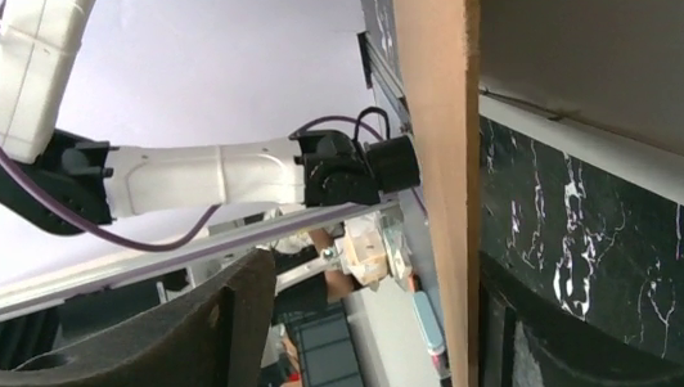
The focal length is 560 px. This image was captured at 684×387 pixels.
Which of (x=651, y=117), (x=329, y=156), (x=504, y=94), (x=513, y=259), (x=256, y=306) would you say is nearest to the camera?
(x=256, y=306)

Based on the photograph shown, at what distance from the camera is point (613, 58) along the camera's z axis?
0.221 meters

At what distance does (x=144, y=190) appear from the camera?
566 mm

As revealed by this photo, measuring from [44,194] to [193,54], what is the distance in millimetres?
376

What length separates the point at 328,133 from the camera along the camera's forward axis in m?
0.616

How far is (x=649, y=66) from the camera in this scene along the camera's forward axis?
199 mm

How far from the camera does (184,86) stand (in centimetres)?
86.1

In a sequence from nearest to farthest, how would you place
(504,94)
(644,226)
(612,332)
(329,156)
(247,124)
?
(644,226), (612,332), (504,94), (329,156), (247,124)

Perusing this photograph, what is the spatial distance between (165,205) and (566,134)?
1.385ft

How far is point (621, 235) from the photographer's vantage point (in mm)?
254

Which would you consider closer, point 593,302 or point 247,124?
point 593,302

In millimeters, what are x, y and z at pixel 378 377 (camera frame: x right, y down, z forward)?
(191, 926, 2802)

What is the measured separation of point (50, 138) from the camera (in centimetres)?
53.1

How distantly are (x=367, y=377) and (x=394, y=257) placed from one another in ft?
6.486

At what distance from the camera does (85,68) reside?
821mm

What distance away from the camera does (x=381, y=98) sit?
0.868 metres

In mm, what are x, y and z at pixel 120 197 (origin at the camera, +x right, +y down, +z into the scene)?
(-213, 4, 560)

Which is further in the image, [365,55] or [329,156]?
[365,55]

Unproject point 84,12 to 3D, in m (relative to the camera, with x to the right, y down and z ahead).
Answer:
(-0.207, -0.147, 0.468)

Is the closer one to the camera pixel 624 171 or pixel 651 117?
pixel 651 117

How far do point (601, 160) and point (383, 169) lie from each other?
1.176 ft

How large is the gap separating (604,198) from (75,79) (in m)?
0.777

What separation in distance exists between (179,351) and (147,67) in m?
0.821
